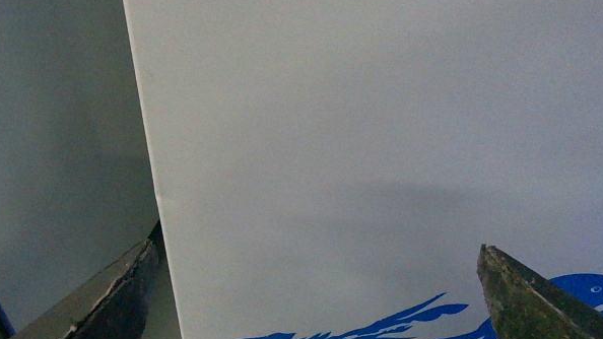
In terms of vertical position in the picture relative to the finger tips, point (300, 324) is further down.
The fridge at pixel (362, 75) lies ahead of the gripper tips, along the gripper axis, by 7 centimetres.
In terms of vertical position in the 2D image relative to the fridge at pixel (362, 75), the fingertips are further down.
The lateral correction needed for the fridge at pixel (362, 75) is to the right.
